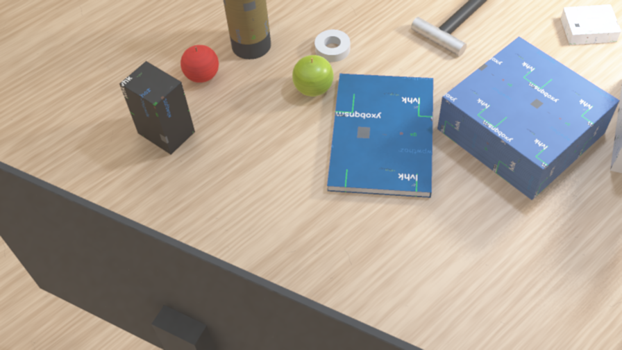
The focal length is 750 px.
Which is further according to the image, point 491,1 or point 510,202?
point 491,1

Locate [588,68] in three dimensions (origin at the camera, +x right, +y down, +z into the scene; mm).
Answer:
(504, -194, 1361)

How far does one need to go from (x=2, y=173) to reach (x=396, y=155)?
679 millimetres

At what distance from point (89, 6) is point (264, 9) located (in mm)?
407

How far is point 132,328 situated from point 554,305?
1.978 ft

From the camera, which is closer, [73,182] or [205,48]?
[73,182]

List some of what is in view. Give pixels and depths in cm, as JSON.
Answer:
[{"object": "book", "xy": [382, 136], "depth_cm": 127.2}, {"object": "hammer", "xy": [448, 28], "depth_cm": 140.2}, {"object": "box", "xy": [590, 24], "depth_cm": 138.5}]

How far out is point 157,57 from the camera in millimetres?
1423

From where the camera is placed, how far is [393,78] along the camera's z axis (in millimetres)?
1345

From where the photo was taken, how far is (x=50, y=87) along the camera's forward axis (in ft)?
4.56

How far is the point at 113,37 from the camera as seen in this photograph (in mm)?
1460

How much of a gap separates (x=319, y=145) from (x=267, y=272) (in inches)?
10.07

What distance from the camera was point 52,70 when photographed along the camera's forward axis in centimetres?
141.6

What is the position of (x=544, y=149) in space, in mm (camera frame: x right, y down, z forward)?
(360, -39, 1154)

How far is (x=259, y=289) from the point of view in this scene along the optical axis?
2.143ft

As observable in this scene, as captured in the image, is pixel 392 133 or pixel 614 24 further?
pixel 614 24

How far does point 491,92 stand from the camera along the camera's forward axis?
1.22 m

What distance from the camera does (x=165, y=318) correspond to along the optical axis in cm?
81.0
